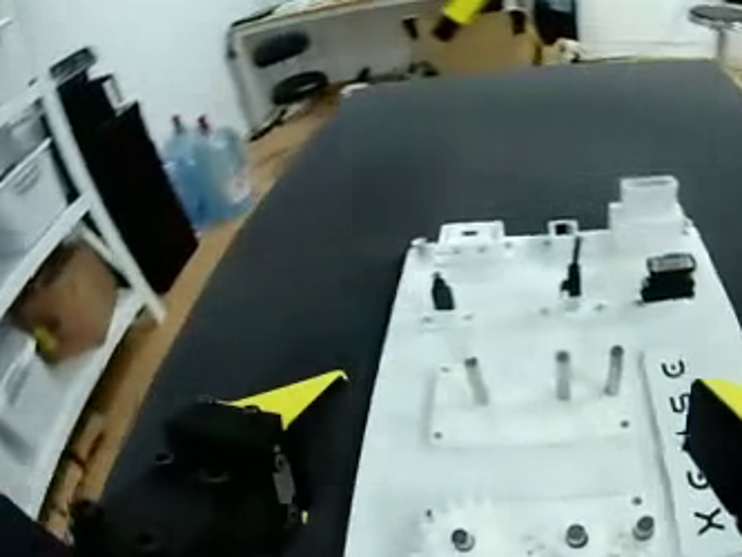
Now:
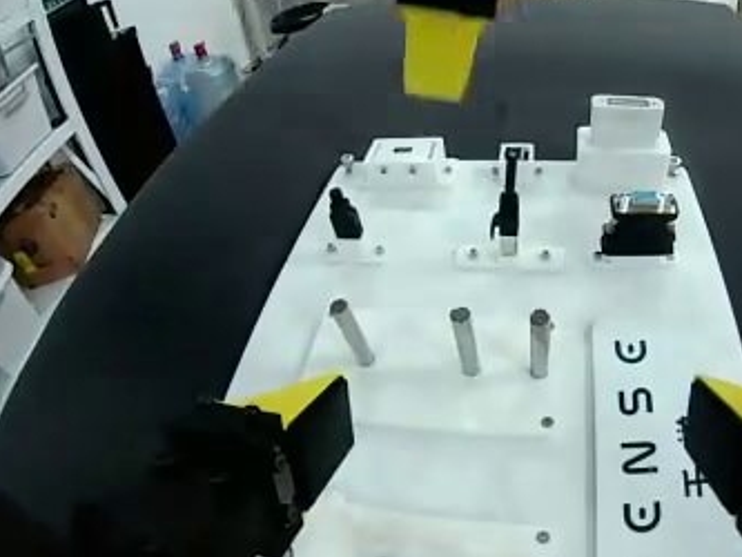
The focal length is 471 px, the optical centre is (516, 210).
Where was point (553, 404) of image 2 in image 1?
[627, 411]
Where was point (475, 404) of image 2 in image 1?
[573, 419]
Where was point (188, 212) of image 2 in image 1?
[274, 293]
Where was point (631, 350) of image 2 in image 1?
[674, 368]
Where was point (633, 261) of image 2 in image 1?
[666, 304]
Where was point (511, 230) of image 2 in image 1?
[576, 292]
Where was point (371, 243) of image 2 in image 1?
[462, 312]
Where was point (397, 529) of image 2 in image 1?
[535, 514]
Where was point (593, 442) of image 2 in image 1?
[658, 433]
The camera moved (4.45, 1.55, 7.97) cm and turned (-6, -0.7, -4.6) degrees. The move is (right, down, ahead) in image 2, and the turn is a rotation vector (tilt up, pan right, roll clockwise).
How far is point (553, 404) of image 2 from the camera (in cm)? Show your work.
Match in image 1: (627, 411)
Lens distortion: too large to triangulate
Depth ~ 18.8 cm
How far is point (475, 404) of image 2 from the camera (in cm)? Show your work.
Match in image 1: (573, 419)
Lens distortion: too large to triangulate
Depth ~ 18.9 cm
